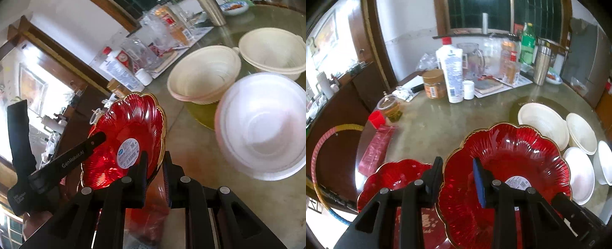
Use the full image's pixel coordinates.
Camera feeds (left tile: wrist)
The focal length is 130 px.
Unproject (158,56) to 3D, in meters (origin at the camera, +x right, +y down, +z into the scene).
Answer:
(0.019, -0.263, 0.456)

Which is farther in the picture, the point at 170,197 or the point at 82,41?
the point at 82,41

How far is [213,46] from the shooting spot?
20.2cm

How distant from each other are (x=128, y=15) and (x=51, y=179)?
1751 millimetres

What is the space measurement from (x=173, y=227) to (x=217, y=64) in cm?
31.5

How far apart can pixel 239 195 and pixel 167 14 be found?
0.506m

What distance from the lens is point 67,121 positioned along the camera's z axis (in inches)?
42.75

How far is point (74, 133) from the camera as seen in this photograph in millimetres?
1076

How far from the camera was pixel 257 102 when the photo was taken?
0.410 feet

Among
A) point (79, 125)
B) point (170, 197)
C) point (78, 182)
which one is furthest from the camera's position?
point (79, 125)

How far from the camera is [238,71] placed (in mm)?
144

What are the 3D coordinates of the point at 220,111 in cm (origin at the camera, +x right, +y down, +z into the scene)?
(7.9, -1.5, 13.7)

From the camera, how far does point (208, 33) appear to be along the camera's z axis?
344mm

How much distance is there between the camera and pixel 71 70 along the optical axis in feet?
4.029

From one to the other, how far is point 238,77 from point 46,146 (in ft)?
4.430

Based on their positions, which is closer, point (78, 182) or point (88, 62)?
point (78, 182)

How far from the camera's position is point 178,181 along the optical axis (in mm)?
76
